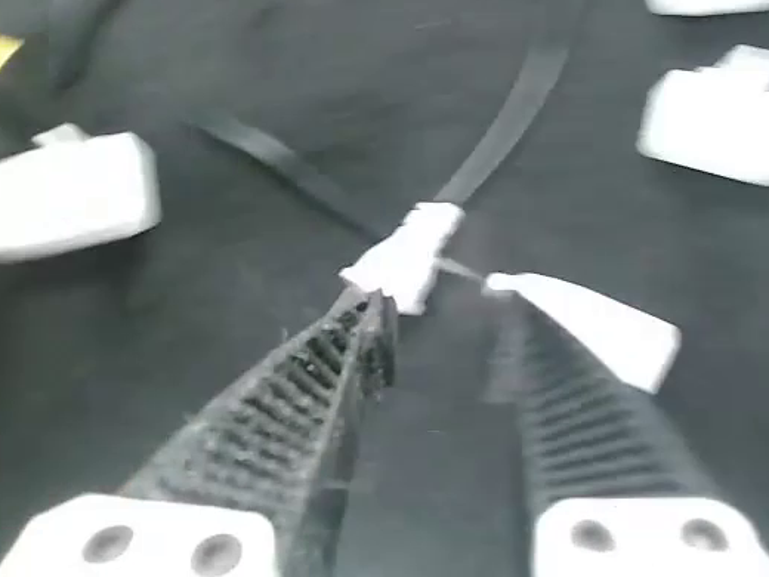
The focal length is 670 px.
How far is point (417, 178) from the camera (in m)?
0.239
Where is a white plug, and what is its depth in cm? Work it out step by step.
Pixel: (74, 193)
Opposite edges: (54, 131), (72, 248)
Size in pixels = sqrt((72 - 54)^2 + (248 - 131)^2) = 118 px
Real size ≈ 4.3 cm
Depth = focal length * real size / size in pixels = 670 * 4.3 / 118 = 24.4 cm
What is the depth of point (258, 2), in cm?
24.9
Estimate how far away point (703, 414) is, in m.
0.228
